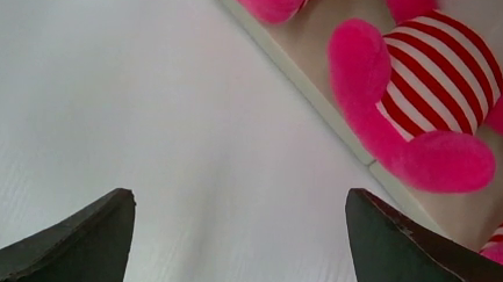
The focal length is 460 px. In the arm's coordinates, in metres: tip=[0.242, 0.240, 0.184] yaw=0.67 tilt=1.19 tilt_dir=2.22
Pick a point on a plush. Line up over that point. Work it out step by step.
Plush: at (487, 43)
Spot straight below the gripper: (227, 240)
Offset right in the image ≈ 0.143 m
Offset up in the image ≈ 0.102 m
Image right, in the arm's axes = (cos(yaw), sin(yaw)) = (cos(0.67), sin(0.67)) = (0.784, 0.621)
Image up, in the arm's axes = (-sin(yaw), cos(yaw)) = (-0.621, 0.784)
Move = offset right · image right + offset up · image up = 0.143 · (0.784, 0.621) + 0.102 · (-0.621, 0.784) = (0.049, 0.169) m
Target = tip + move = (0.242, 0.240) + (0.049, 0.169) = (0.291, 0.409) m
Length of the move = √(0.049² + 0.169²) = 0.176 m
Lined up before the move (within 0.02 m)? 0.176 ≥ 0.02, so no
